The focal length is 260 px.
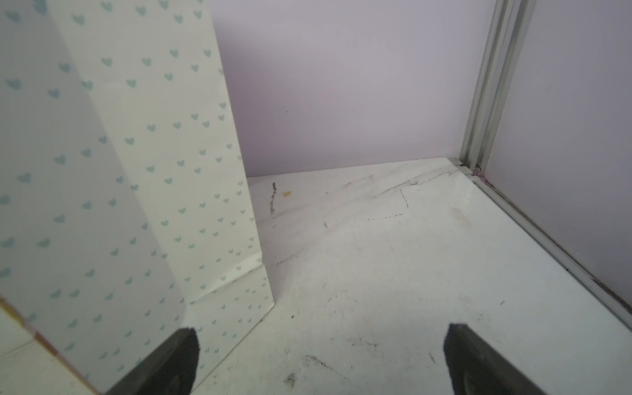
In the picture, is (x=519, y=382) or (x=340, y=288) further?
(x=340, y=288)

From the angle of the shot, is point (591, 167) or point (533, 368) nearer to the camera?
point (533, 368)

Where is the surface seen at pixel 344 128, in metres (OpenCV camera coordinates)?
(0.045, -0.102, 0.407)

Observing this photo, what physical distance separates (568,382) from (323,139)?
1.141ft

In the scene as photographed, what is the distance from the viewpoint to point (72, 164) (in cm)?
10.4

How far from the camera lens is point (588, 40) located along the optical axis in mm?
260

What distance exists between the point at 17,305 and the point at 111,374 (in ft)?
0.185

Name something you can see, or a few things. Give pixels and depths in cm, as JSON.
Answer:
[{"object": "bag", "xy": [110, 165], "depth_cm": 11.3}]

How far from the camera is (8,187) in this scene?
9.1cm

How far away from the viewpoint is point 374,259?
0.266 m

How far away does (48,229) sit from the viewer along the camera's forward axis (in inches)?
3.98

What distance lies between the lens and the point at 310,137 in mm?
410

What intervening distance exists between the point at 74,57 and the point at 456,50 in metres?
0.420

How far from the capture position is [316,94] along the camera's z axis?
37.7 centimetres

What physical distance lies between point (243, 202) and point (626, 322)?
0.307 metres

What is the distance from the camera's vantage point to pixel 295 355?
200 mm

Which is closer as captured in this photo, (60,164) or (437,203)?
(60,164)

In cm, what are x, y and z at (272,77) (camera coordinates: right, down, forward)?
(-6.0, -15.6, 35.9)
